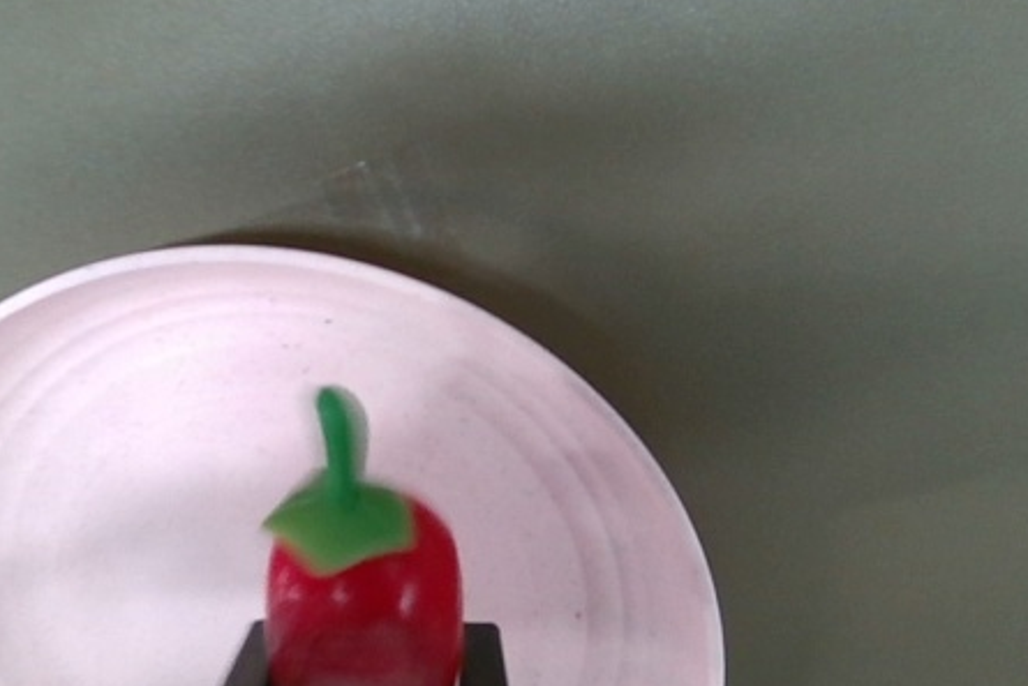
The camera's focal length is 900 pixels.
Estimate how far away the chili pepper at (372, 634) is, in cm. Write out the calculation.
Physical span ≈ 3.1 cm
Endpoints: (264, 634), (463, 634)
Apparent span = 463 − 264 = 199 px
Distance from the camera = focal length × physical span ÷ apparent span = 900 × 3.1 ÷ 199 = 14.0 cm
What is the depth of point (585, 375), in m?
0.20
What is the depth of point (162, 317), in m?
0.19
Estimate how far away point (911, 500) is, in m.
0.20
